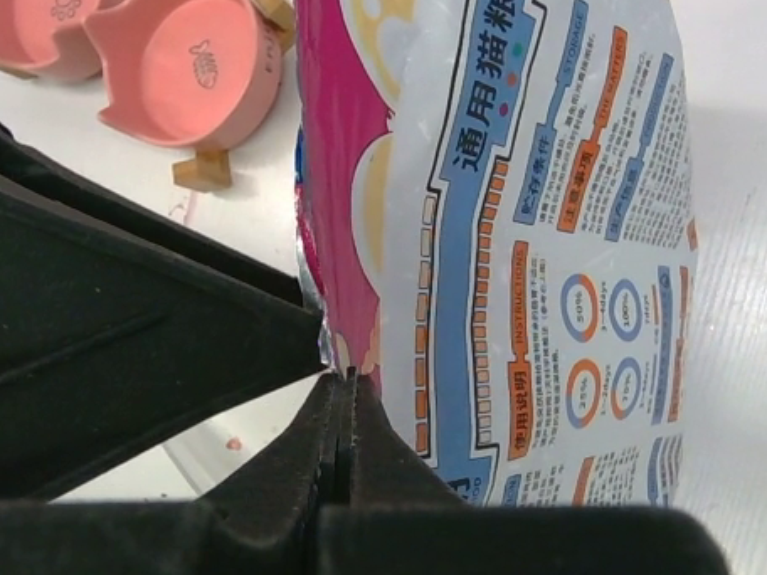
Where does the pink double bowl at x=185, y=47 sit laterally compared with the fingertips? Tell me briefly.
Close to 0.133 m left.
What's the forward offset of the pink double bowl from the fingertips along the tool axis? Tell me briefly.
About 0.382 m, forward only.
